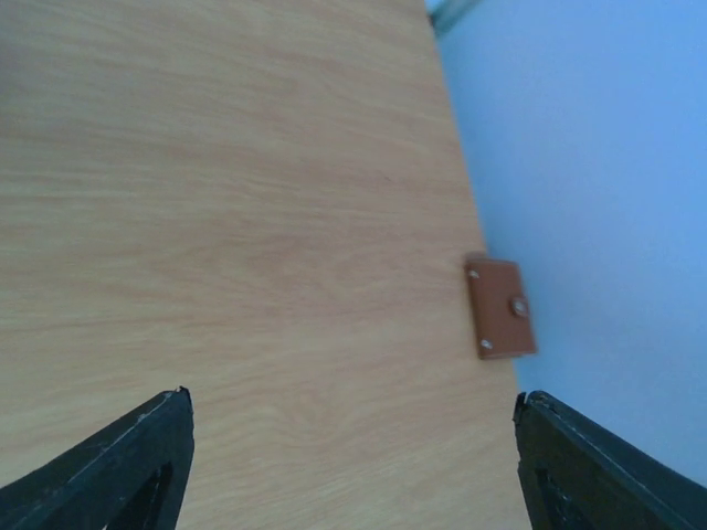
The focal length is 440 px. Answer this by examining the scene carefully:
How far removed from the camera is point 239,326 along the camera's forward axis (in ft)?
1.012

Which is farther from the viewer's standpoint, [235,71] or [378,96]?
[378,96]

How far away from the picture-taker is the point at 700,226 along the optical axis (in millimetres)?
370

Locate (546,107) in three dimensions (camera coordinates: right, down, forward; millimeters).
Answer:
(217, -171, 478)

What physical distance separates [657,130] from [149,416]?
0.472m

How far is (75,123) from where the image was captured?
0.931 ft

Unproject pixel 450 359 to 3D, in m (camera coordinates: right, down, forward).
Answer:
(0.095, 0.093, 0.415)

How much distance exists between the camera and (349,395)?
0.343 meters

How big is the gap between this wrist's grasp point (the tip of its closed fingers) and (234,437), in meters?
0.222

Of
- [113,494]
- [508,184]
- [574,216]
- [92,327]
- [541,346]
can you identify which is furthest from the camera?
[508,184]

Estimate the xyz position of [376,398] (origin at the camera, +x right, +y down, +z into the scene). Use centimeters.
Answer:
(2.1, 11.2, 35.7)

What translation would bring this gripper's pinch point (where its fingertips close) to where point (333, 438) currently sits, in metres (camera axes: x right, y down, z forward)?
(-0.014, 0.099, 0.230)

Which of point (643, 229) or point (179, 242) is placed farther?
point (643, 229)

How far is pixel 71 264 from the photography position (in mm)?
261

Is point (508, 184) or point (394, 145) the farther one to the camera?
point (508, 184)

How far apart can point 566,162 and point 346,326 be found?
0.989 feet

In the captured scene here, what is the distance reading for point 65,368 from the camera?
9.64 inches

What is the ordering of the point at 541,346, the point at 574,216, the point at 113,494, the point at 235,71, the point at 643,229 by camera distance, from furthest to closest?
the point at 541,346
the point at 574,216
the point at 643,229
the point at 235,71
the point at 113,494

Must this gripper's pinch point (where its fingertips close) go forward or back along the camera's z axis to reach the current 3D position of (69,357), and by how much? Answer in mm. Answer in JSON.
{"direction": "forward", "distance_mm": 152}

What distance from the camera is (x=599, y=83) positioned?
43.4 cm

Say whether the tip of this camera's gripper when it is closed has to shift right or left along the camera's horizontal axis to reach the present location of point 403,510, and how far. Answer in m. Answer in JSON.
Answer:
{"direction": "right", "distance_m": 0.042}

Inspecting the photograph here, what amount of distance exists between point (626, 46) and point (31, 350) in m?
0.541

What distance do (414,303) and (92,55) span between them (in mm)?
323

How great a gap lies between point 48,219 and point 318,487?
251 millimetres

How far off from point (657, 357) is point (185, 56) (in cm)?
48.9

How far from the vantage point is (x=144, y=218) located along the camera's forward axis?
0.958 feet

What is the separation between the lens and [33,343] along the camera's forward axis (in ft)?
0.787
